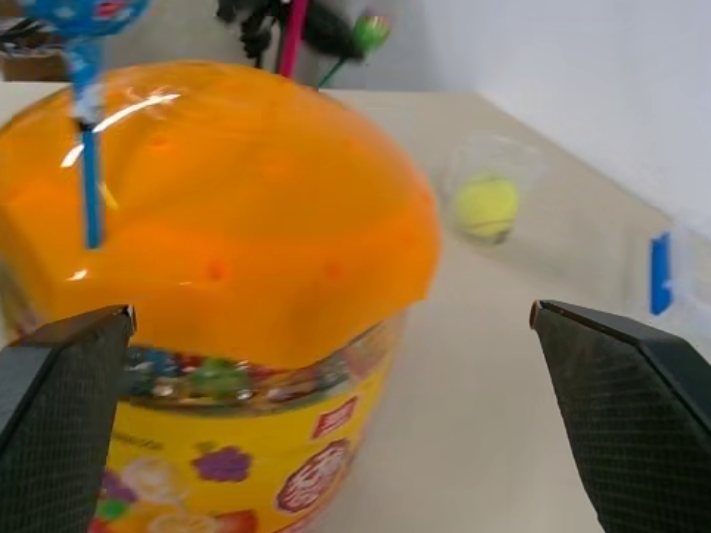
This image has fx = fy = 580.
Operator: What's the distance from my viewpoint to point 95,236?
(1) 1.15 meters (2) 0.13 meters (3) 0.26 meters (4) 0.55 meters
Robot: 2
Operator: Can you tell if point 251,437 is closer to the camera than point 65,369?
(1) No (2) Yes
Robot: 1
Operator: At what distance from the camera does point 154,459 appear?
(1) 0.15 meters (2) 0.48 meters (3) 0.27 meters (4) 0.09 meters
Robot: 1
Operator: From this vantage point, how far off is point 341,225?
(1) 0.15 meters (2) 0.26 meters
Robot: 1
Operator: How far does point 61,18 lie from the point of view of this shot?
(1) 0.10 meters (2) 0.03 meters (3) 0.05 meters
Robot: 1
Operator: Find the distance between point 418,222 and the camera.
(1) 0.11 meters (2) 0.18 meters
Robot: 2
